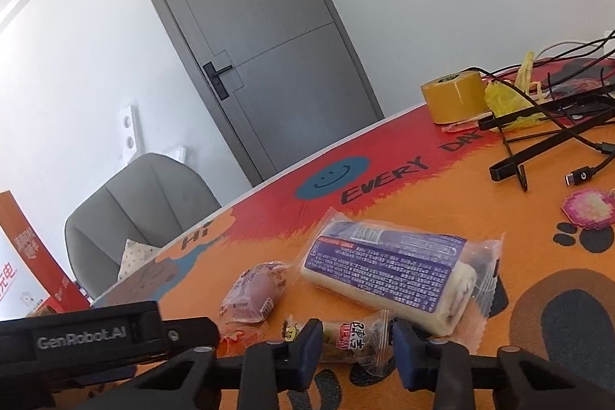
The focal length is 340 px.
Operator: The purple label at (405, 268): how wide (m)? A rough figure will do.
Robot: Close to 0.04 m.
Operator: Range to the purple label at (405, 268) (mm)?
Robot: 171 mm, roughly.
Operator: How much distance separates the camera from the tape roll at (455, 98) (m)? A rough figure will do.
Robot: It's about 0.36 m away.
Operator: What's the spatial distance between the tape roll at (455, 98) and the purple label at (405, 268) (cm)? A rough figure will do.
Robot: That's roughly 28 cm.
